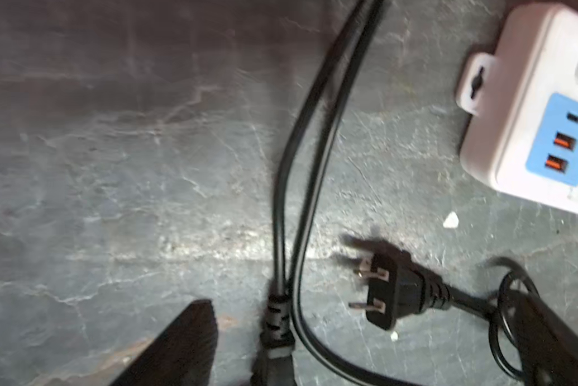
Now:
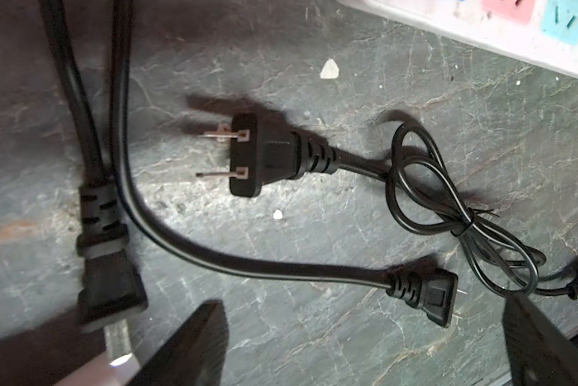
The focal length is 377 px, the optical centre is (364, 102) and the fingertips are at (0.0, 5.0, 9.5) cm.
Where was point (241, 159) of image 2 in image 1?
[380, 294]
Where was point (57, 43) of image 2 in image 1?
[276, 197]
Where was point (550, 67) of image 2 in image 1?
out of view
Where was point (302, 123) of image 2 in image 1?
[423, 263]
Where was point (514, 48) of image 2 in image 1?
out of view
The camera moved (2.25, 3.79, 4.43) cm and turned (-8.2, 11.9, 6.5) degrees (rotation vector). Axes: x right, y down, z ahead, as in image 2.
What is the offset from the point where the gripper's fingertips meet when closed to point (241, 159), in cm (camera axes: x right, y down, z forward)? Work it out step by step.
In image 1: (380, 294)
Lens distortion: small
Corrected for the turn = (380, 294) rotated by (8.2, -11.9, -6.5) degrees = (320, 233)
Parallax in x = 320 - 241 = 79 px
Pixels from centre = 320 - 364 = -44 px
Depth = (focal length × move right - pixels from centre × move ahead) / parallax = (377 × 2.25 - (-44) × 4.43) / 79 = (848.25 - (-194.92)) / 79 = 1043.17 / 79 = 13.2 cm
Right of the camera = (x - centre x) × depth / focal length = (241 - 364) × 13.2 / 377 = -4.3 cm
Down from the camera = (y - centre y) × depth / focal length = (159 - 102) × 13.2 / 377 = 2.0 cm
Offset = (right, down, depth) - fingertips = (-4.3, 2.0, 13.2) - (0.0, 5.0, 9.5) = (-4.3, -3.0, 3.7) cm
Between the fingers? no
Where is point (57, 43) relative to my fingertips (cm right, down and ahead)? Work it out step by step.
In image 1: (276, 197)
Lens distortion: small
Corrected for the turn = (276, 197) rotated by (8.2, -11.9, -6.5) degrees = (201, 160)
Parallax in x = 201 - 57 = 144 px
Pixels from centre = 201 - 364 = -163 px
Depth = (focal length × move right - pixels from centre × move ahead) / parallax = (377 × 2.25 - (-163) × 4.43) / 144 = (848.25 - (-722.09)) / 144 = 1570.34 / 144 = 10.9 cm
Right of the camera = (x - centre x) × depth / focal length = (57 - 364) × 10.9 / 377 = -8.9 cm
Down from the camera = (y - centre y) × depth / focal length = (43 - 102) × 10.9 / 377 = -1.7 cm
Offset = (right, down, depth) - fingertips = (-8.9, -1.7, 10.9) - (0.0, 5.0, 9.5) = (-8.9, -6.7, 1.4) cm
Between the fingers? no
